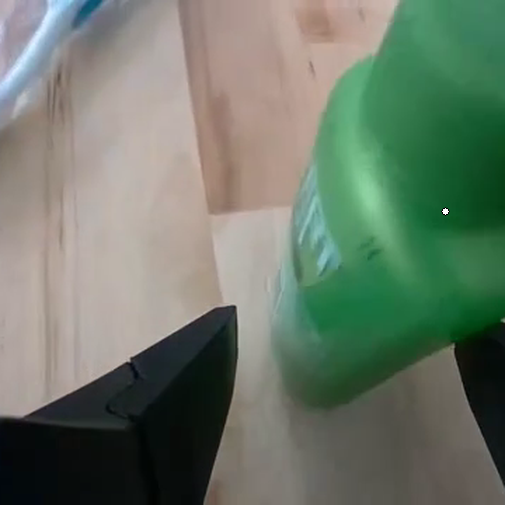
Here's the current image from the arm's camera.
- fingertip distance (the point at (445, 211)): 6.3 cm.
